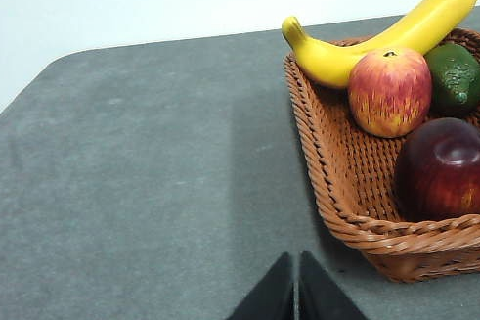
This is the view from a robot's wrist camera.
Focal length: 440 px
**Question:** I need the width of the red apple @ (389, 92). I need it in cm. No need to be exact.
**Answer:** Around 7 cm.

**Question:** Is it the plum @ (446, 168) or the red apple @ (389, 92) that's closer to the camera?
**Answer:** The plum.

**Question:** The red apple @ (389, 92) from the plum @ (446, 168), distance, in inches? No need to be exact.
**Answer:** Around 4 in.

